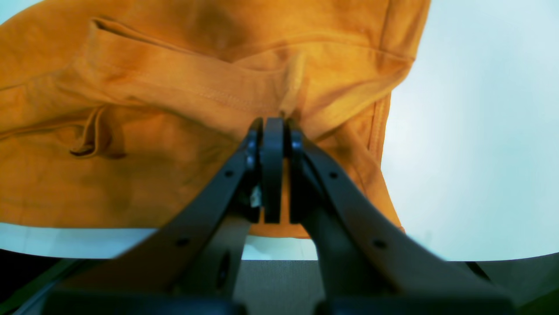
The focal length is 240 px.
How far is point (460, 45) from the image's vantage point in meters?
0.145

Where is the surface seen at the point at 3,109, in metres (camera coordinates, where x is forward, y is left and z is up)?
(0.162, 0.192, 0.034)

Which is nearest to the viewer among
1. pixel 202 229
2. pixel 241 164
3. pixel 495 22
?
pixel 202 229

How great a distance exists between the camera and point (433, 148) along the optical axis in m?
0.161

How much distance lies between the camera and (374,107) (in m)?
0.156

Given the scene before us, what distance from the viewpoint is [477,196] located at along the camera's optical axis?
0.167 meters

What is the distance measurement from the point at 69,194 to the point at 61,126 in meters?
0.051

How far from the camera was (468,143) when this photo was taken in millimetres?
159

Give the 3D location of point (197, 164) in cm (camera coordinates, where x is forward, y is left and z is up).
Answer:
(16.7, 5.8, -0.5)

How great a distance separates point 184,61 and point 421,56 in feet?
0.483

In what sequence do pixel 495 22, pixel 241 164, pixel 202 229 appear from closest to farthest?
pixel 202 229 → pixel 241 164 → pixel 495 22

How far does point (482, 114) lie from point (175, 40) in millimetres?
203

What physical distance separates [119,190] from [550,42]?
298 millimetres

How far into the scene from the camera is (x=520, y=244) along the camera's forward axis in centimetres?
17.4

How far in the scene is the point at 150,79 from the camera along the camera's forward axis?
0.149m

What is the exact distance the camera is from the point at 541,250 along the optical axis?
17.4 cm

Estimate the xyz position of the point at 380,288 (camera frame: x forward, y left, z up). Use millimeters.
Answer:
(49, -21, -27)

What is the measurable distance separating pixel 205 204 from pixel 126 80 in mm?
124

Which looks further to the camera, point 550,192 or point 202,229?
point 550,192

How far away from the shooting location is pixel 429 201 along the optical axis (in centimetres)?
17.1

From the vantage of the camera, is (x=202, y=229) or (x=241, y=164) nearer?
(x=202, y=229)

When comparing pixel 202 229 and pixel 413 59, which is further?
pixel 413 59

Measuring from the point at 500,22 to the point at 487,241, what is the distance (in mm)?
148
